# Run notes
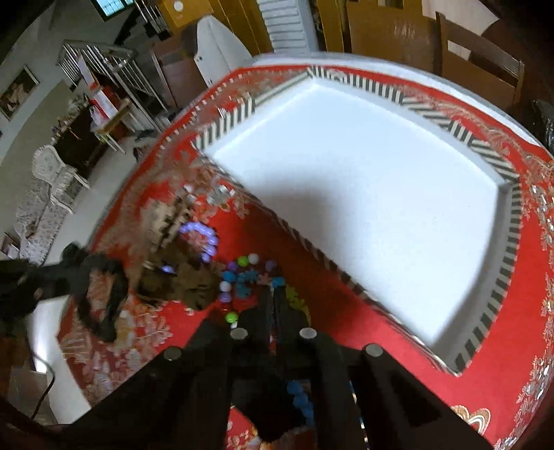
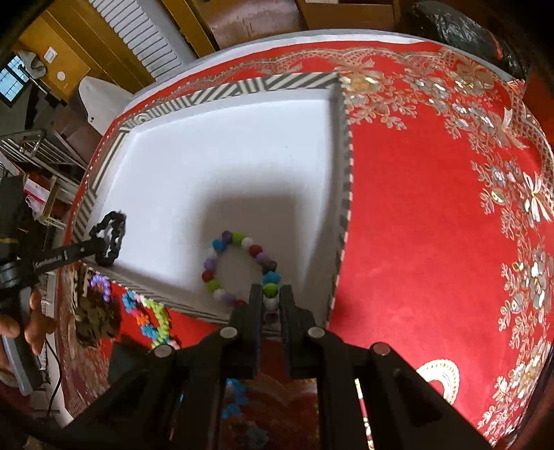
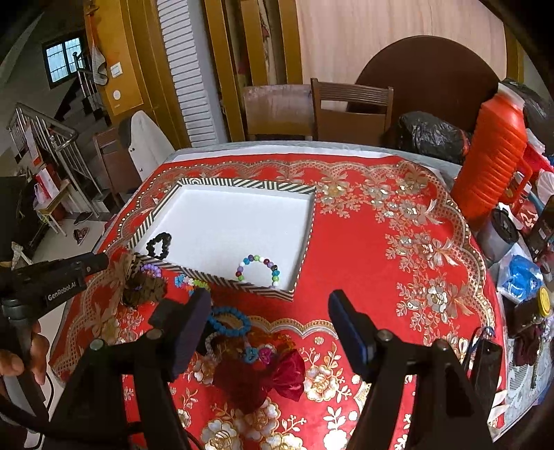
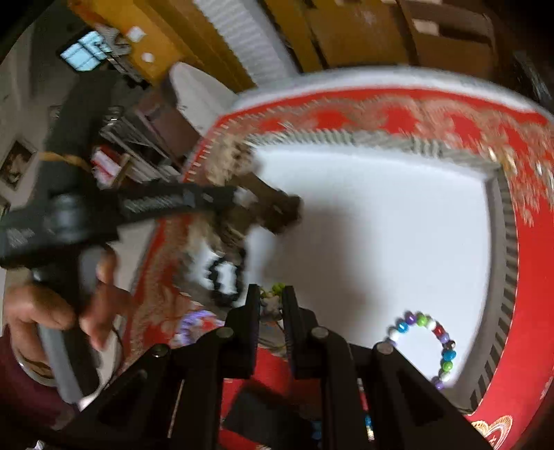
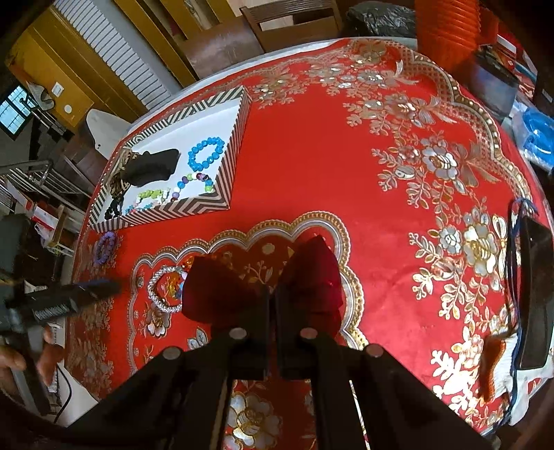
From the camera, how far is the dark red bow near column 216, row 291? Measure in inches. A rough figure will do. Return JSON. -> {"answer_in": 5}
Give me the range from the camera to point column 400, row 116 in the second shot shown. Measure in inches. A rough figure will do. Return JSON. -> {"answer_in": 6}
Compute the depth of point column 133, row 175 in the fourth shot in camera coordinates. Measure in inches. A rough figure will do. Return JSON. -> {"answer_in": 95}
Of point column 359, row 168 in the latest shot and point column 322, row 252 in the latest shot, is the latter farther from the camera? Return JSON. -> {"answer": false}
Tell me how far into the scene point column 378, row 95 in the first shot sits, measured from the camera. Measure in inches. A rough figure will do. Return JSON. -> {"answer_in": 8}
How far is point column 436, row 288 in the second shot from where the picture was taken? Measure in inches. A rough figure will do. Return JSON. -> {"answer_in": 4}
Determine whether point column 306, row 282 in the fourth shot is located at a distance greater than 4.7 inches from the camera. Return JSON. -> {"answer": true}
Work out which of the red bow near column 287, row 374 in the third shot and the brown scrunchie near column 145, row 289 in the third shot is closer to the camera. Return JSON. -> {"answer": "red bow"}
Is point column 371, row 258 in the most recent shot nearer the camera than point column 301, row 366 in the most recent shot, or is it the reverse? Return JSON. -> {"answer": "point column 301, row 366 in the most recent shot"}
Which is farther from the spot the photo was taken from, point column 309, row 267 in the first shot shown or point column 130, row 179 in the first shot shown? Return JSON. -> {"answer": "point column 130, row 179 in the first shot shown"}
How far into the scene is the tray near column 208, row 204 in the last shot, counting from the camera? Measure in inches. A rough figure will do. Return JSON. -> {"answer_in": 9}
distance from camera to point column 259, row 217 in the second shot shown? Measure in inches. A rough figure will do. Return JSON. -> {"answer_in": 6}
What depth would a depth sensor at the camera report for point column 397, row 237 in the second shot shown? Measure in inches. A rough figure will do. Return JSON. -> {"answer_in": 5}
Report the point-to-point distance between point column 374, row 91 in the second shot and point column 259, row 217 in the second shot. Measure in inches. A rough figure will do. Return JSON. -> {"answer_in": 8}
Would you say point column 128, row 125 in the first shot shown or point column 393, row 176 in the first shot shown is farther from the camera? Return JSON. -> {"answer": "point column 128, row 125 in the first shot shown"}
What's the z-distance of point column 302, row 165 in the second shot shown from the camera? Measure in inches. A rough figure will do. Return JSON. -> {"answer_in": 7}
